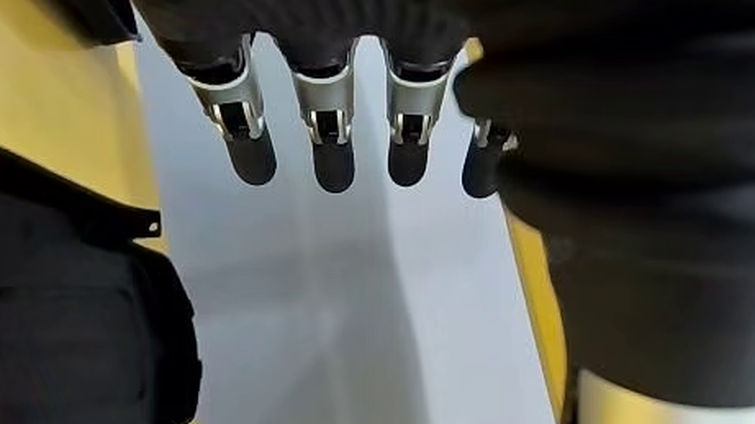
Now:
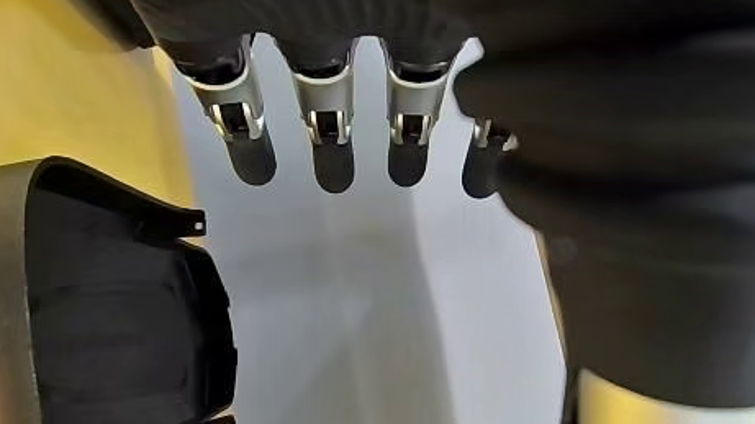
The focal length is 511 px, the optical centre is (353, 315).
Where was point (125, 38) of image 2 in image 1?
[85, 35]
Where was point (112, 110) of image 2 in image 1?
[66, 107]
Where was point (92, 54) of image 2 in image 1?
[45, 48]
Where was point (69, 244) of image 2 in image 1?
[3, 242]
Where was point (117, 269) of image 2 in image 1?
[62, 272]
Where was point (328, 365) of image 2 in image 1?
[301, 379]
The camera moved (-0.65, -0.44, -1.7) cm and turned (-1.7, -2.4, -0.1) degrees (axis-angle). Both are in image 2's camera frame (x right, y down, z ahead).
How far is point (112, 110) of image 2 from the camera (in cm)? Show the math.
Same point in image 1: (66, 107)
Lens distortion: small
Without the rotation = (66, 107) rotated by (1.7, 2.4, 0.1) degrees = (91, 94)
Shift in x = 91 − 112 = -21 px
Pixels from centre = 91 − 353 = -262 px
Depth = (focal length × move right − pixels from centre × move ahead) / shift = (511 × (-0.65) − (-262) × (-1.7)) / (-21) = (-332.15 − 445.4) / (-21) = -777.55 / (-21) = 37.0 cm
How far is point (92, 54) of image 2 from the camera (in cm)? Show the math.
Same point in image 1: (45, 48)
Lens distortion: small
Without the rotation = (45, 48) rotated by (1.7, 2.4, 0.1) degrees = (69, 35)
Shift in x = 69 − 92 = -23 px
Pixels from centre = 69 − 353 = -284 px
Depth = (focal length × move right − pixels from centre × move ahead) / shift = (511 × (-0.65) − (-284) × (-1.7)) / (-23) = (-332.15 − 482.8) / (-23) = -814.95 / (-23) = 35.4 cm
